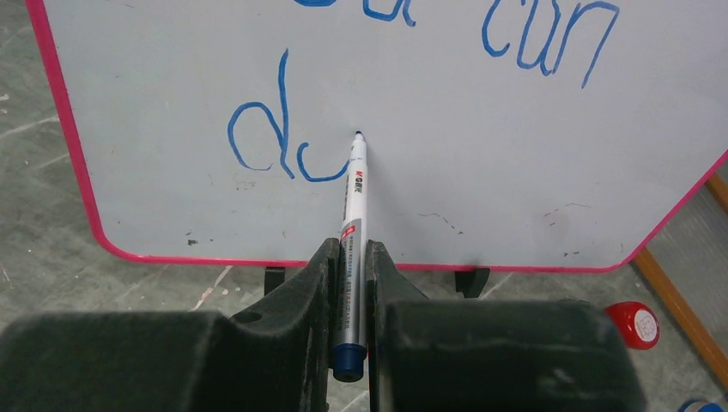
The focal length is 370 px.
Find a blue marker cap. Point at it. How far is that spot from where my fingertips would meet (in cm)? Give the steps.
Where the fingertips would meet: at (356, 251), depth ≈ 14.9 cm
Blue marker cap: at (349, 354), depth ≈ 10.2 cm
Forward = object depth - fingertip depth = 10.2 - 14.9 = -4.7 cm
Right of the fingertips ≈ 0.0 cm
Down from the fingertips ≈ 2.2 cm
Total distance = √(forward² + right² + down²) = √((-4.7)² + 0.0² + 2.2²) = 5.2 cm
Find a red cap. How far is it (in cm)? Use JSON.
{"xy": [633, 317], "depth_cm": 27.4}
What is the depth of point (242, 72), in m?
0.18
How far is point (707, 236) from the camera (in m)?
0.43
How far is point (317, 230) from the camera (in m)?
0.25
